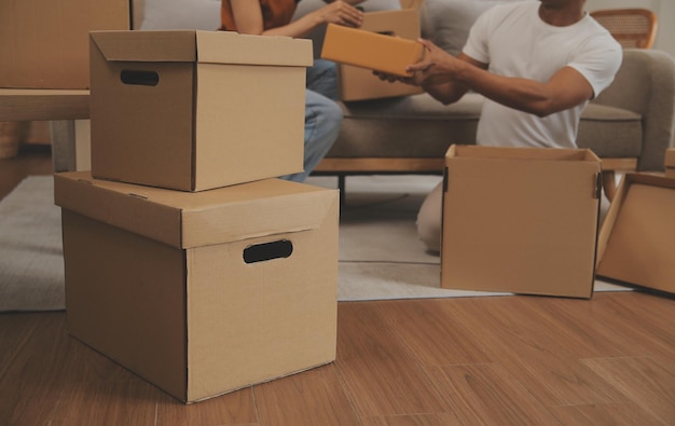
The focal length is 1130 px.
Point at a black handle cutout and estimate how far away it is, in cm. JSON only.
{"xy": [267, 251], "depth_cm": 222.3}
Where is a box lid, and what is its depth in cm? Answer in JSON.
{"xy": [196, 208], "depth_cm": 188.2}
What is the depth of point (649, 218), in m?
2.565
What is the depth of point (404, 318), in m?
2.318
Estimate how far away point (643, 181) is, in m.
2.622
